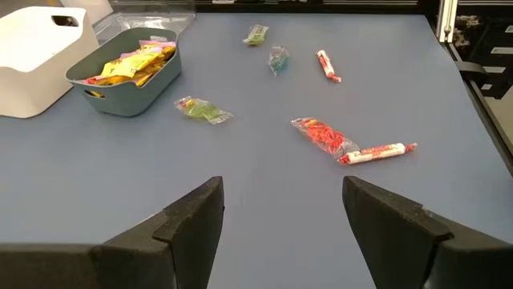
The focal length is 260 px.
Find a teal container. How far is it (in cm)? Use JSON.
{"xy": [127, 99], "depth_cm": 33.4}
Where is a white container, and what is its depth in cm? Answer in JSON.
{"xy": [43, 46], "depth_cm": 47.4}
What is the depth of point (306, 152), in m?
0.295
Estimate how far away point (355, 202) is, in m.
0.093
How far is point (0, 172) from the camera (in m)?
0.306
